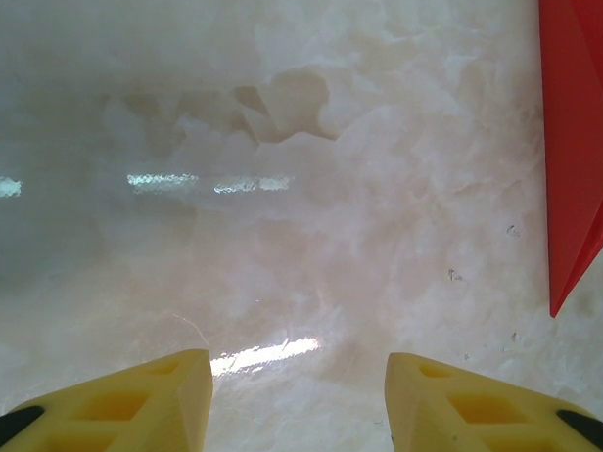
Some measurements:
Kindly provide the distance between the surface at (191, 14) and the table near (283, 236). In inches, please. Leave out the unit.
3.3

Can you tell how far the table near (283, 236) is from the camera (inches)? Leave out the unit.
6.1

Given the surface at (377, 293) and the surface at (406, 361), return the one farther from the camera.
surface at (377, 293)

Estimate how far from the lens the surface at (498, 223) is. In inches, please. Leave out the unit.
8.8

please estimate depth for the surface at (191, 14)
In inches, please. Leave out the unit.
4.9

I'd like the distance from the camera to the surface at (117, 49). In inches, please. Leave out the unit.
4.6

Checking: how far is the surface at (222, 410) from my camera right now (inches)? Leave out the unit.
6.0

Checking: how far is the surface at (457, 107) from my camera right now (inches)? Leave out the unit.
7.6

